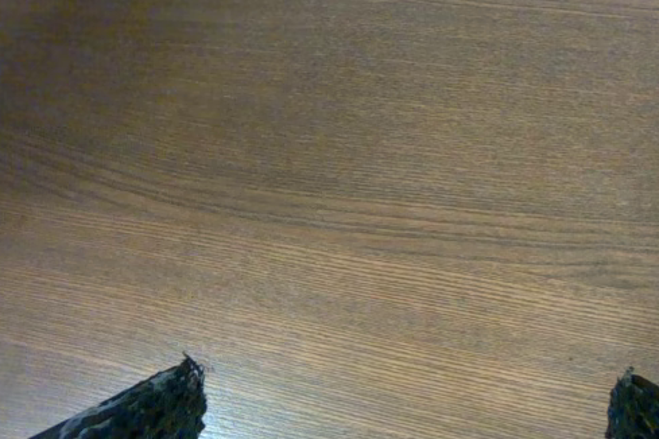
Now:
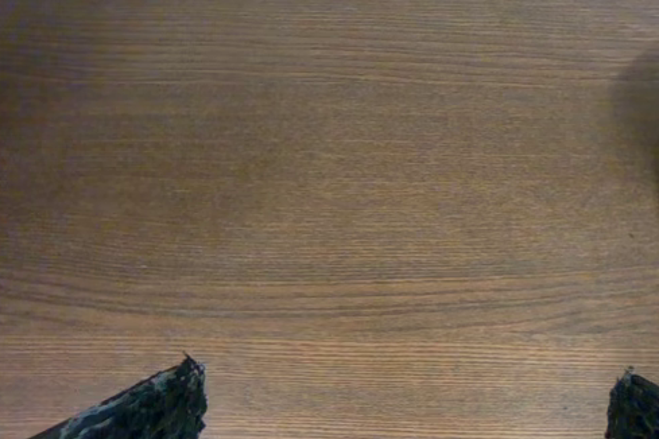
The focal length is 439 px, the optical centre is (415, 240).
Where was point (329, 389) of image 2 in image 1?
[335, 300]
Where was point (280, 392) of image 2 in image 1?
[290, 295]
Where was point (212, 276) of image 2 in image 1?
[244, 179]
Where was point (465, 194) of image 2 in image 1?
[502, 125]
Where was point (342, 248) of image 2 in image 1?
[368, 166]
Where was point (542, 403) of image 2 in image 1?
[546, 350]
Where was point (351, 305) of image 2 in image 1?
[367, 222]
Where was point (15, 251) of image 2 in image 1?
[87, 137]
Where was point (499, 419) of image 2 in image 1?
[497, 358]
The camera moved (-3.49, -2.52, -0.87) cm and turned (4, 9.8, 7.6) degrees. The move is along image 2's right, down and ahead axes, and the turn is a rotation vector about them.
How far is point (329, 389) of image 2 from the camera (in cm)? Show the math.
In image 1: (335, 300)
Lens distortion: small
Corrected for the turn = (335, 300) rotated by (-4, -9.8, -7.6) degrees = (264, 351)
Shift in x = 264 - 329 = -65 px
Pixels from centre = 264 - 415 = -151 px
Depth = (focal length * move right - pixels from centre * move ahead) / shift = (439 * (-3.49) - (-151) * (-0.87)) / (-65) = (-1532.11 - 131.37) / (-65) = -1663.48 / (-65) = 25.6 cm
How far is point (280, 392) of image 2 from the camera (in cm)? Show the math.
In image 1: (290, 295)
Lens distortion: small
Corrected for the turn = (290, 295) rotated by (-4, -9.8, -7.6) degrees = (213, 354)
Shift in x = 213 - 280 = -67 px
Pixels from centre = 213 - 415 = -202 px
Depth = (focal length * move right - pixels from centre * move ahead) / shift = (439 * (-3.49) - (-202) * (-0.87)) / (-67) = (-1532.11 - 175.74) / (-67) = -1707.85 / (-67) = 25.5 cm
